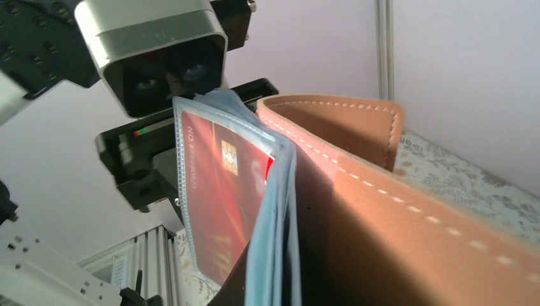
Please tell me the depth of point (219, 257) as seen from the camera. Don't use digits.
Twelve centimetres.
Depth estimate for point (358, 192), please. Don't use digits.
Seven centimetres.
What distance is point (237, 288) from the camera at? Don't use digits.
Six centimetres.
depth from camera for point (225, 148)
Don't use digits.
Ten centimetres.
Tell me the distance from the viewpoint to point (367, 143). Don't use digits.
Twelve centimetres.
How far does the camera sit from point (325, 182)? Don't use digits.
Eight centimetres.
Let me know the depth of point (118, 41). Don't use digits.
Eight centimetres.
